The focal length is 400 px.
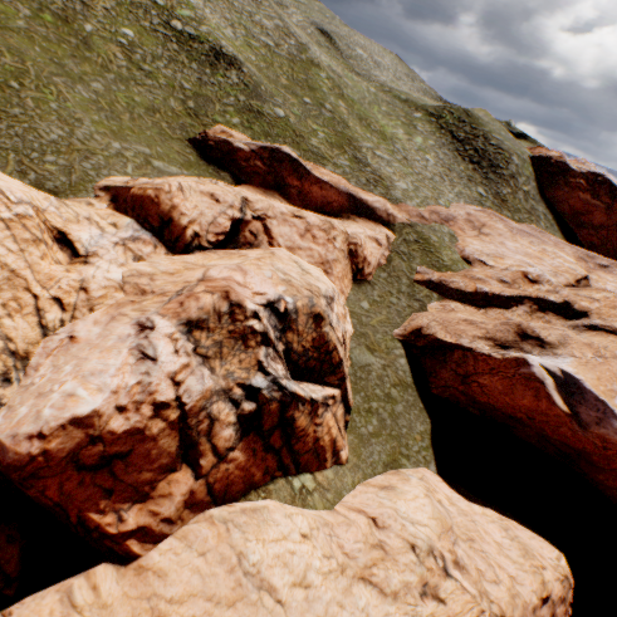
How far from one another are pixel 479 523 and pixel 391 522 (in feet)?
19.0

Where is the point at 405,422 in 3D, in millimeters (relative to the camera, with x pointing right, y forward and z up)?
(5609, 23545, -6771)

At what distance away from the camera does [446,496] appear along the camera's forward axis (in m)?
19.9

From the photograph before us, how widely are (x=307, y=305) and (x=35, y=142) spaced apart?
1923 cm

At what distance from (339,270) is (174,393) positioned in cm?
1670

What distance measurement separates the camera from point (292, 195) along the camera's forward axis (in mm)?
32932

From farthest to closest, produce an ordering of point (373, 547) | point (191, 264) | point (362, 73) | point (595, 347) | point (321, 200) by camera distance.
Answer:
point (362, 73)
point (321, 200)
point (595, 347)
point (191, 264)
point (373, 547)

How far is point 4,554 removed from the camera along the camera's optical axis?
37.7 feet

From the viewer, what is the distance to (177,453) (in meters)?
13.6

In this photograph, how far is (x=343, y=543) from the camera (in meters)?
15.2

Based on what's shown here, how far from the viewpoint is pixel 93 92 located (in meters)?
29.3

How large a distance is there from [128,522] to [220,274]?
10579mm

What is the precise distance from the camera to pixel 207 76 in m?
38.6

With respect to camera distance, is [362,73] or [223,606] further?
[362,73]

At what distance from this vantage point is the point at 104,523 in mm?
12152

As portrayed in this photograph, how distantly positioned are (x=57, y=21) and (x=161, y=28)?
9543 mm

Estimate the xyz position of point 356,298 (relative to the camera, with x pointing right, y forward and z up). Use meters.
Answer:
(3.32, 29.23, 0.61)

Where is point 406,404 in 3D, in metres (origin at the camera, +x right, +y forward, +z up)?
(5.89, 24.54, -5.89)

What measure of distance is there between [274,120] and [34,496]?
121 feet

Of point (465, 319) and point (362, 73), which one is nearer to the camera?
point (465, 319)

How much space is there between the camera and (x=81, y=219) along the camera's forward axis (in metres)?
19.5

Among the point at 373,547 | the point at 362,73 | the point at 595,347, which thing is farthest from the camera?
the point at 362,73

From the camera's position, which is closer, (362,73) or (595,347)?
(595,347)
